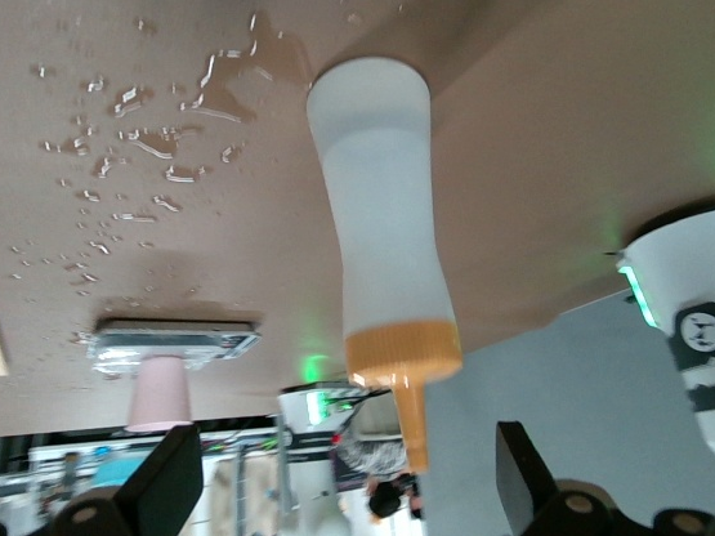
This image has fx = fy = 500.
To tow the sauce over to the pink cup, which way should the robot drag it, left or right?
left

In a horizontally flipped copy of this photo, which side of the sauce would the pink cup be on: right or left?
right

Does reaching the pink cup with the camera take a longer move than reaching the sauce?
yes

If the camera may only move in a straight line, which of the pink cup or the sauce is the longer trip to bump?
the pink cup

